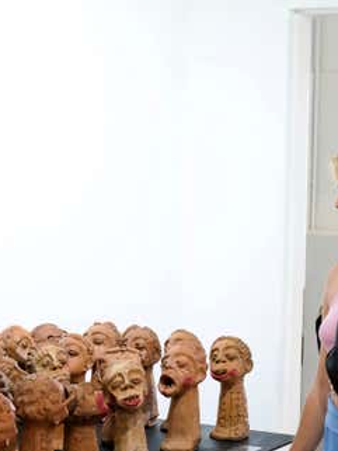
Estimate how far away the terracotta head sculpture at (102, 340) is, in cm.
301.0
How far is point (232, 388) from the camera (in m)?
3.035
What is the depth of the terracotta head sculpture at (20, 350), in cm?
280.3
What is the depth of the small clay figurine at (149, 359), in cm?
303.3
